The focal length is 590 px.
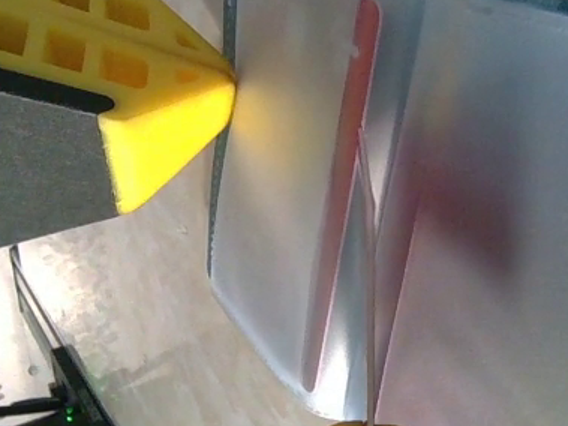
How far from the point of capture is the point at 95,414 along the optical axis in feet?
1.41

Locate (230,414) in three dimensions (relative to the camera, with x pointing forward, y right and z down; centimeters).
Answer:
(21.9, -1.9, 7.4)

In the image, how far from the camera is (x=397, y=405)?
0.411 feet

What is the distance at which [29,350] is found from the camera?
2.332 ft

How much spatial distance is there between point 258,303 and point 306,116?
0.06 meters

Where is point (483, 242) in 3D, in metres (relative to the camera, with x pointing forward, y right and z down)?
(0.098, 0.034, 0.005)

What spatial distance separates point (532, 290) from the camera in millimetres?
91

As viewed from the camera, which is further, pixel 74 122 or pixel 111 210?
pixel 111 210

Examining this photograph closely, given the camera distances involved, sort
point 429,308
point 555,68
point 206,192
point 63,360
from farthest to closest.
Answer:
point 63,360, point 206,192, point 429,308, point 555,68

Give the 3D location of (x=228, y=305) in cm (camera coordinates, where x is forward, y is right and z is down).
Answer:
(17.6, -1.6, 2.7)

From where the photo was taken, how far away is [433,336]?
4.41 inches

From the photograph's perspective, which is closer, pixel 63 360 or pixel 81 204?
pixel 81 204

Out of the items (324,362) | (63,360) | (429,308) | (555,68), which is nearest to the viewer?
(555,68)

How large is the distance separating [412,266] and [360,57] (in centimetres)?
4.1

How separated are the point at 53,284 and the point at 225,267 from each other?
0.37m

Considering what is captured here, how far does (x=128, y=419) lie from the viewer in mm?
362

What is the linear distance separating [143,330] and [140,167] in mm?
175

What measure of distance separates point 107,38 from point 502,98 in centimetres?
8.8

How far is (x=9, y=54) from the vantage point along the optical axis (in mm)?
122

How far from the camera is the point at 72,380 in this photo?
0.47m

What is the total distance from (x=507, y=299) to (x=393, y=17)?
2.14 inches

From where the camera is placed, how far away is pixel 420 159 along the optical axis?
107mm

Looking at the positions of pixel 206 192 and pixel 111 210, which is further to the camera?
pixel 206 192
